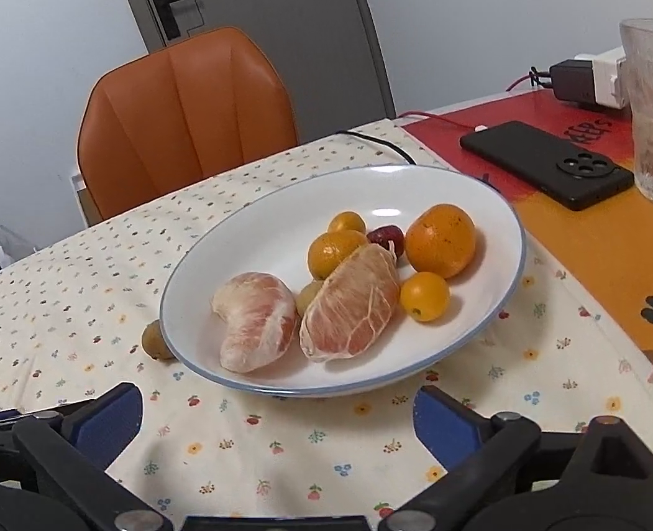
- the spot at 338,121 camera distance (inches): 77
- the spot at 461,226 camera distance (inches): 10
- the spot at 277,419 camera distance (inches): 8
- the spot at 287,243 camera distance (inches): 13
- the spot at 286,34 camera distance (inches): 67
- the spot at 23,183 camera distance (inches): 66
